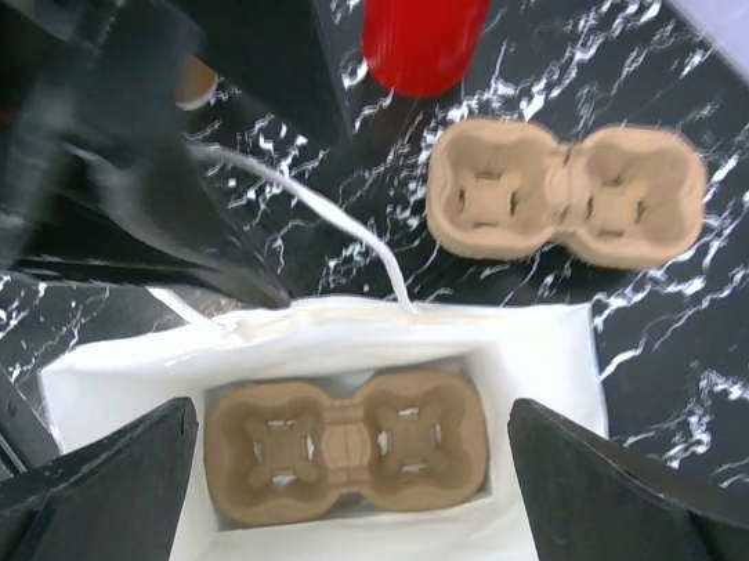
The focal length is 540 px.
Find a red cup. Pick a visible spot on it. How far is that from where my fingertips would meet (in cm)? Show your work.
Where the fingertips would meet: at (351, 408), depth ≈ 14.9 cm
Red cup: at (422, 42), depth ≈ 43.4 cm
Ahead = object depth - fingertip depth = 43.4 - 14.9 = 28.5 cm
Right of the fingertips ≈ 5.4 cm
Down from the fingertips ≈ -25.8 cm
Straight-line distance = sqrt(ahead^2 + right^2 + down^2) = sqrt(28.5^2 + 5.4^2 + (-25.8)^2) = 38.8 cm
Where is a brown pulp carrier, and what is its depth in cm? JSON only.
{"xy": [346, 442], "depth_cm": 41.8}
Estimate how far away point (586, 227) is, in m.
0.458
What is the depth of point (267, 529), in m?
0.400
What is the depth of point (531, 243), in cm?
41.6
